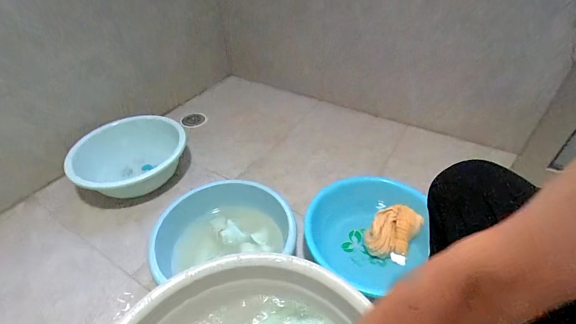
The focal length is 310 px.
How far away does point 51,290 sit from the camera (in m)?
0.723

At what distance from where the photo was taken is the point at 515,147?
3.372ft

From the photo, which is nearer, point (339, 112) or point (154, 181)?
point (154, 181)

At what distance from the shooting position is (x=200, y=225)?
29.92 inches

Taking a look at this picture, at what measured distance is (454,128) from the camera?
108.2 centimetres

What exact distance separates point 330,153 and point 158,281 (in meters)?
0.648

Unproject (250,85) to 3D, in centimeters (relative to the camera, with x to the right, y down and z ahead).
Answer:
(-13.5, -27.2, 109.8)

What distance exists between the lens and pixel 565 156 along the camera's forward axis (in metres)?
0.797

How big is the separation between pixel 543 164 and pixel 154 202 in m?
1.132

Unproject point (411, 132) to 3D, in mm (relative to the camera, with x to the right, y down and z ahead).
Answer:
(453, -110, 1125)

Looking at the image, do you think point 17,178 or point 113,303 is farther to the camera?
point 17,178

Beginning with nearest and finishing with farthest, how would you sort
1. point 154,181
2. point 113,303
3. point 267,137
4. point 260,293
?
point 260,293 → point 113,303 → point 154,181 → point 267,137

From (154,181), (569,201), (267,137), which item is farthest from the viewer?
(267,137)

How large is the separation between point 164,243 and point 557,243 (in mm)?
681

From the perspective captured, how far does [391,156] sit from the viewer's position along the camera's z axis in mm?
1045

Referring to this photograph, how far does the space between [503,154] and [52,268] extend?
1.374m

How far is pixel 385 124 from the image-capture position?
1178 millimetres

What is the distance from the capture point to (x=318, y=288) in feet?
1.260

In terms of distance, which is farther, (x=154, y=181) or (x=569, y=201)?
(x=154, y=181)

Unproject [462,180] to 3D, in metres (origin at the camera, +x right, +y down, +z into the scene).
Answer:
(0.247, 0.026, 0.434)

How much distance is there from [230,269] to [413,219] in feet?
1.760

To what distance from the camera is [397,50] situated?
43.55 inches

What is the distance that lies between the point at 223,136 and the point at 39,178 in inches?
24.78
